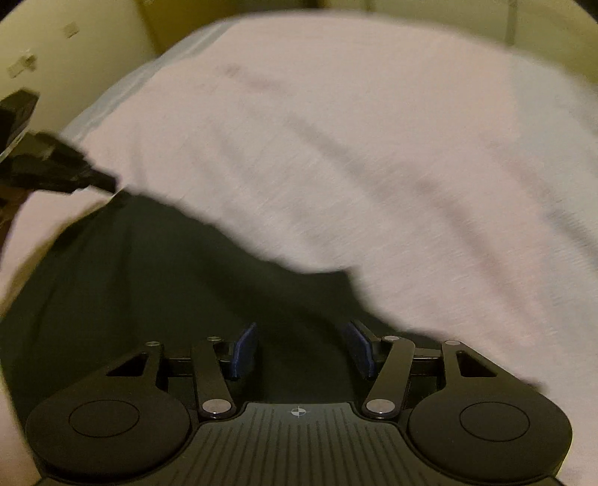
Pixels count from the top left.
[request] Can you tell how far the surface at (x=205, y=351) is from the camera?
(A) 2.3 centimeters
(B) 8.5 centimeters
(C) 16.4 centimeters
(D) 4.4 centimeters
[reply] (B) 8.5 centimeters
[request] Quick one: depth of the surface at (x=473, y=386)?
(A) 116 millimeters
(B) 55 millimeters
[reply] (B) 55 millimeters
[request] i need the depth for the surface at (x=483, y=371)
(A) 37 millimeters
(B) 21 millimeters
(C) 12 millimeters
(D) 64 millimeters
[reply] (D) 64 millimeters
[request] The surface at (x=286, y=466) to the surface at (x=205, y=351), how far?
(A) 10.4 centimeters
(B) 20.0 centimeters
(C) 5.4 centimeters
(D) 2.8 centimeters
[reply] (C) 5.4 centimeters
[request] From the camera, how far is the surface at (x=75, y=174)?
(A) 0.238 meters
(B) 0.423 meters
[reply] (A) 0.238 meters
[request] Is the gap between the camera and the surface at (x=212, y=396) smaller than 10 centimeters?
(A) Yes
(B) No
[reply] (A) Yes
